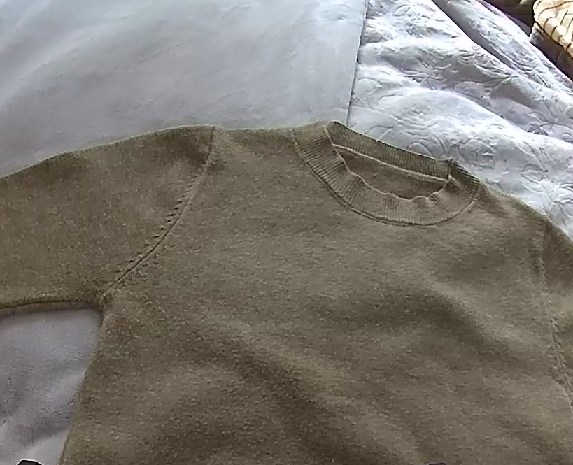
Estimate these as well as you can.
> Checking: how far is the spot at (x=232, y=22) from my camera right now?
49.4 cm.
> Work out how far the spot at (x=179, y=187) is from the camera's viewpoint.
37.1 cm.
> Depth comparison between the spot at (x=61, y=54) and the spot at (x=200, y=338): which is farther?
The spot at (x=61, y=54).
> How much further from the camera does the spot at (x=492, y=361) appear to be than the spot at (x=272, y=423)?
4.7 cm.
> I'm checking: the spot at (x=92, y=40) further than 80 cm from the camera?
No.
